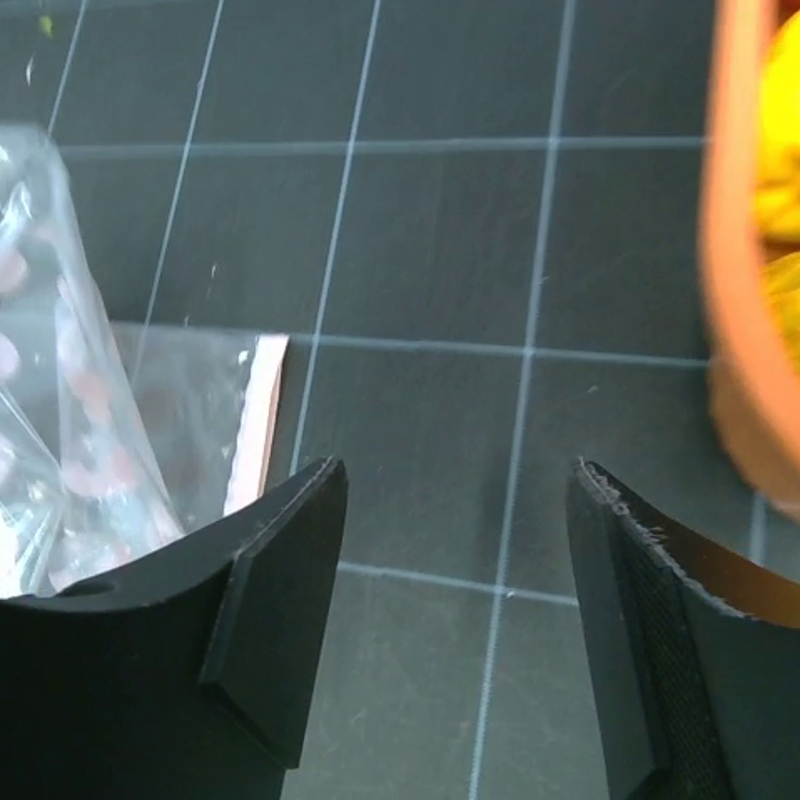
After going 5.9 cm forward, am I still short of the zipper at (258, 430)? Yep
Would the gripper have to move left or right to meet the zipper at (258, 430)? Left
